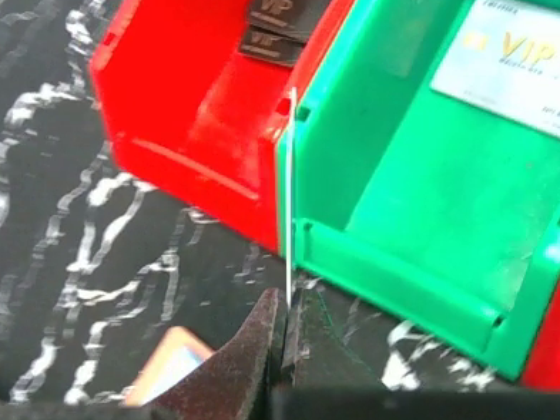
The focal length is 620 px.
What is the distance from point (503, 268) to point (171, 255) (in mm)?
185

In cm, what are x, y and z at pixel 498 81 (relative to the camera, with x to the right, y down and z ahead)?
(10.7, -6.3, 29.7)

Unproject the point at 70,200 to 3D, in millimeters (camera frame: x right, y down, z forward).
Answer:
(-134, -6, 407)

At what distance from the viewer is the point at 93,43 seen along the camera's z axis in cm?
43.8

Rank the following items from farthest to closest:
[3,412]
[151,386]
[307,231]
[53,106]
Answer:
[53,106] > [151,386] > [307,231] > [3,412]

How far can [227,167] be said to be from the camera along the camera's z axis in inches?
14.11

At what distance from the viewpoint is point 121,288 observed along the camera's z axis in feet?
1.215

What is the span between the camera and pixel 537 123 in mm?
284

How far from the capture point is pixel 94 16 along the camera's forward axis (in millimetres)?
444

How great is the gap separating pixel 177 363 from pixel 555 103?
233mm

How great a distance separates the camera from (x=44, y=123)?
437mm

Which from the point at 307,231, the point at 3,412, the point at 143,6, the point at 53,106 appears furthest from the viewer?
the point at 53,106

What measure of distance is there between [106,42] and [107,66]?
0.52 inches

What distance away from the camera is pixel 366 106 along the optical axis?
0.282m

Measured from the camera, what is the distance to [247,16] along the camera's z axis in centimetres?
37.2

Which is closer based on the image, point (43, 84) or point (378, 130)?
point (378, 130)

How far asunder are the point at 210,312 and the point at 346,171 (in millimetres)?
112

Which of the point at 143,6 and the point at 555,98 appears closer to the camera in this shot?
the point at 555,98

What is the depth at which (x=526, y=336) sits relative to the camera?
8.69 inches

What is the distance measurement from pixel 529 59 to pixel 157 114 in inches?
7.82

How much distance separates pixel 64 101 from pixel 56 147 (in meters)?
0.033

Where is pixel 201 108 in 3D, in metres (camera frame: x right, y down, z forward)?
(-0.046, -0.060, 0.375)

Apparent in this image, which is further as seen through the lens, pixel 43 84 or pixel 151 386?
pixel 43 84
